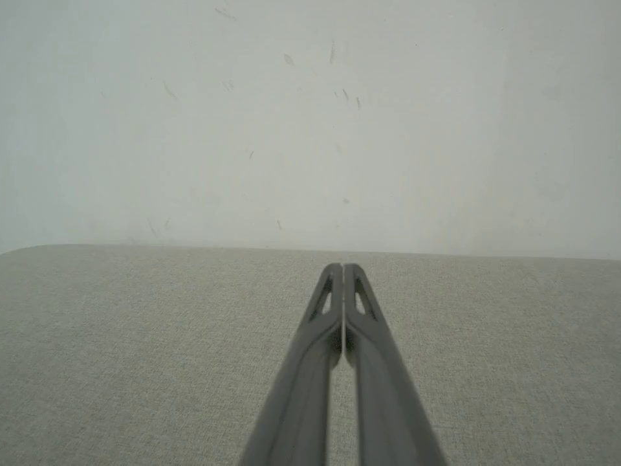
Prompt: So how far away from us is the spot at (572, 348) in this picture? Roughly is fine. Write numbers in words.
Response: Twenty-three centimetres.

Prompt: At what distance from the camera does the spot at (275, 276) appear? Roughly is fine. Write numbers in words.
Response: Thirty-nine centimetres.

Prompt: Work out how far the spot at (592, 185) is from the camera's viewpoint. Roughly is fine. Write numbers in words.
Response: Forty-two centimetres.

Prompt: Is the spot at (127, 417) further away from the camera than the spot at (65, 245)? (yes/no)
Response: No.

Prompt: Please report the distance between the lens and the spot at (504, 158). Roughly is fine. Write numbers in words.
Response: Forty-four centimetres.

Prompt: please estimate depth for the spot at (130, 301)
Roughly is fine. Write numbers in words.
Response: Thirty-six centimetres.

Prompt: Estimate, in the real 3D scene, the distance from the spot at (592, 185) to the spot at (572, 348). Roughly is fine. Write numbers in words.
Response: Thirty-one centimetres.

